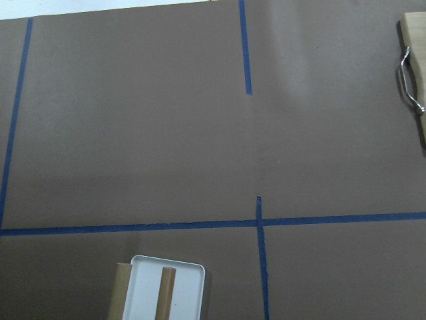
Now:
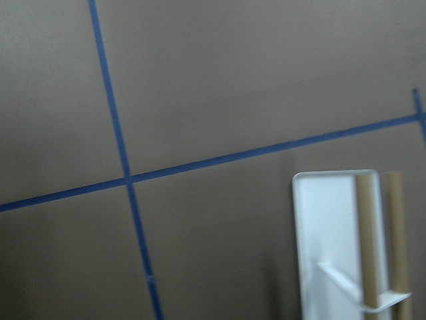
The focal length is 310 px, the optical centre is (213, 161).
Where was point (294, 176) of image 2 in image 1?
[133, 257]
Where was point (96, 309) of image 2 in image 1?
out of view
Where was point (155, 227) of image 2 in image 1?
[5, 281]
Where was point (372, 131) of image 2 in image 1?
[213, 228]
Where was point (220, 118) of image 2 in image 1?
[88, 192]
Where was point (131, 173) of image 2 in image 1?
[2, 227]
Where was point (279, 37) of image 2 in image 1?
[154, 134]
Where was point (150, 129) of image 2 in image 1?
[30, 191]
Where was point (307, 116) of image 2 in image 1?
[160, 204]
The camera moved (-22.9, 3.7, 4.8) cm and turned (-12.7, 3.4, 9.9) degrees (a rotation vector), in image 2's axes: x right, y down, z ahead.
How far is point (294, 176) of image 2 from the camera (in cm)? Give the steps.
Match in image 1: (133, 257)
Lens distortion: small
Without the rotation = (133, 257) rotated by (12.7, -3.4, -9.9) degrees = (129, 200)
Shift in x = 129 - 294 = -165 px
Pixels from centre = 129 - 213 = -84 px
Depth = (focal length · move right - pixels from centre · move ahead) / shift = (310 · (-22.9) - (-84) · 4.8) / (-165) = (-7099 - (-403.2)) / (-165) = -6695.8 / (-165) = 40.6 cm
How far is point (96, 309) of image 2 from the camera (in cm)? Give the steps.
Match in image 1: out of view, so can't triangulate
Estimated depth ≈ 41.7 cm
